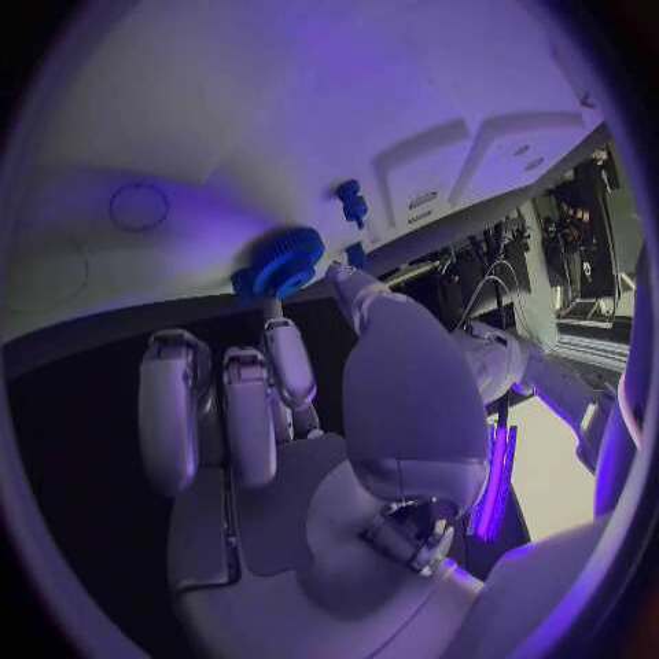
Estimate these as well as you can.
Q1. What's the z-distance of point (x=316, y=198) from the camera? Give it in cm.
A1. 10

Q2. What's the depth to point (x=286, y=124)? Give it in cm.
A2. 5

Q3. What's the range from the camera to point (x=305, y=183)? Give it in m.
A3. 0.08

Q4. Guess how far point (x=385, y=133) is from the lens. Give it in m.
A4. 0.06

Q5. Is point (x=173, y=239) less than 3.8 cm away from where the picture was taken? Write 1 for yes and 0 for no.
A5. 0

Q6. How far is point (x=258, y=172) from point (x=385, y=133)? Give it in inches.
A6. 2

